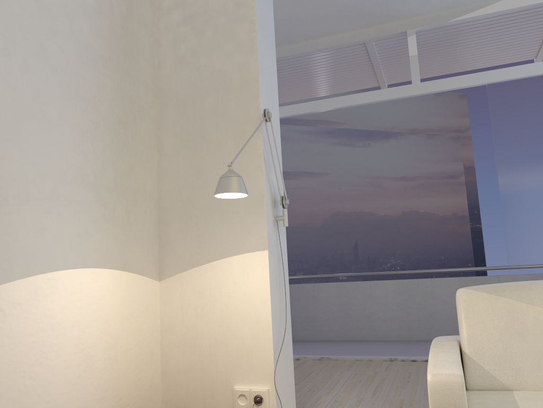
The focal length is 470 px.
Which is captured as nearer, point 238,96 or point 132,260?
point 132,260

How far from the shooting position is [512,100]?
4.70 m

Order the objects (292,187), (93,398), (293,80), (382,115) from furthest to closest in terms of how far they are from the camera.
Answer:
(382,115) > (292,187) > (293,80) > (93,398)

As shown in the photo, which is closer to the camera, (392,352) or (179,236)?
(179,236)

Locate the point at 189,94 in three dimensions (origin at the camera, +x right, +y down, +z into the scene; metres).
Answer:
(-0.51, -0.68, 2.93)

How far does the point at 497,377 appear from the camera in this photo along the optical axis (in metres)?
2.16

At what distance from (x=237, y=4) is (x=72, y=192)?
5.00ft

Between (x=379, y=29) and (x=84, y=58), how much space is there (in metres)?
3.73

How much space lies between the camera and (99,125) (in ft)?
8.10

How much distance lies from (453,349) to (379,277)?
323 inches

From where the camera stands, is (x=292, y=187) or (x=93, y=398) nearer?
(x=93, y=398)

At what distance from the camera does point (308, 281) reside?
9.58m

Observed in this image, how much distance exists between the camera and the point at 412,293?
19.2 ft

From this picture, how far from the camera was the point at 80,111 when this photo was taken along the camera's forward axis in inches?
92.2

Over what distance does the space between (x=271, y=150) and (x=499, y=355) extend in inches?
61.6

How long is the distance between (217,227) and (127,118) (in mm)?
810

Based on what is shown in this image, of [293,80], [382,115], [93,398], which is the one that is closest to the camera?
[93,398]

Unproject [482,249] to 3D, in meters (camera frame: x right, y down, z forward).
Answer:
(5.31, 1.15, 11.81)

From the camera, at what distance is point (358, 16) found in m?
4.98

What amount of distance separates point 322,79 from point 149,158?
159 inches

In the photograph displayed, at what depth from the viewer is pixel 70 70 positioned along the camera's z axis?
90.5 inches

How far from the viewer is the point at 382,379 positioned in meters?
4.04

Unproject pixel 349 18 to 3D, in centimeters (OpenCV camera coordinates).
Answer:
(83, -197, 501)
